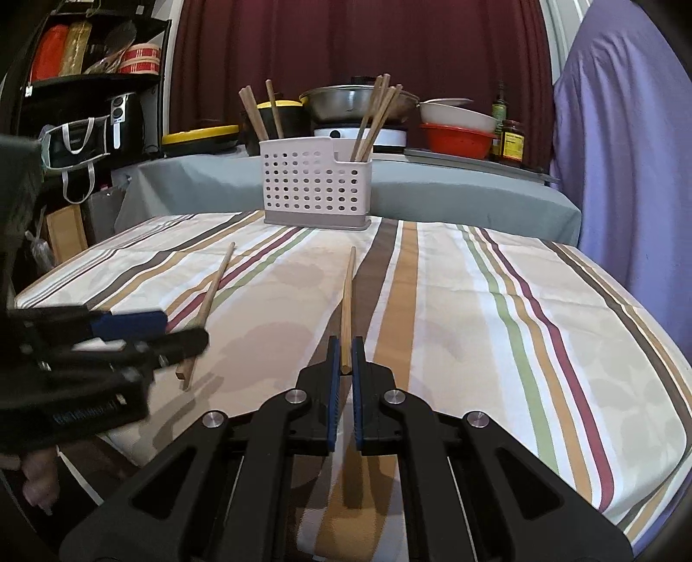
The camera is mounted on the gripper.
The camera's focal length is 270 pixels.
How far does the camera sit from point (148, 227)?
roughly 0.470 metres
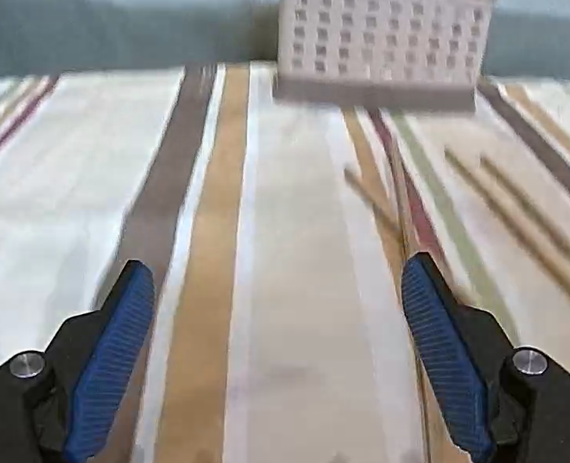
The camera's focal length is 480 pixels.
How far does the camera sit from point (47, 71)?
roughly 0.514 metres
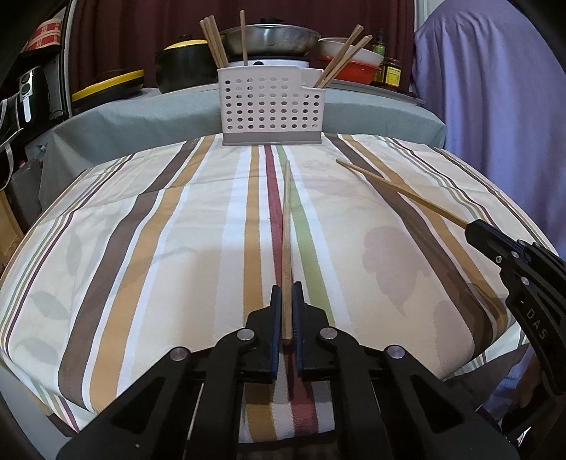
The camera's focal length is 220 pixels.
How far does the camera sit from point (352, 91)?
roughly 0.497 metres
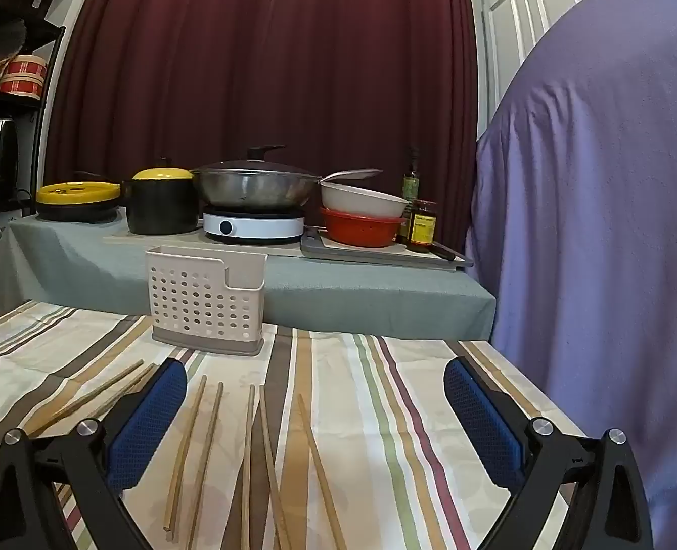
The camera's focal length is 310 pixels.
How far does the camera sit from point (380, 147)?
roughly 1.052 metres
